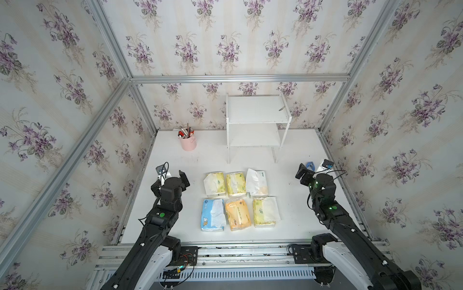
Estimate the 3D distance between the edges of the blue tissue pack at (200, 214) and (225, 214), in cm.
11.4
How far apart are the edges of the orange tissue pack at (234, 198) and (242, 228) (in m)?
0.141
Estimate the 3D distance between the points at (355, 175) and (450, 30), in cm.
66.4
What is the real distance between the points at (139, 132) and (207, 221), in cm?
69.2
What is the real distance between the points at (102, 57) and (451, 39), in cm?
128.0
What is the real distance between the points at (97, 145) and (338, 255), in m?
1.008
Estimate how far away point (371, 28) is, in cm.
80.4
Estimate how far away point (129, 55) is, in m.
0.878
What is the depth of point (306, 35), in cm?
83.6
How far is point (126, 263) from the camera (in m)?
0.450
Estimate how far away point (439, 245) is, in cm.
58.6
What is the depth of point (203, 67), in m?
0.940
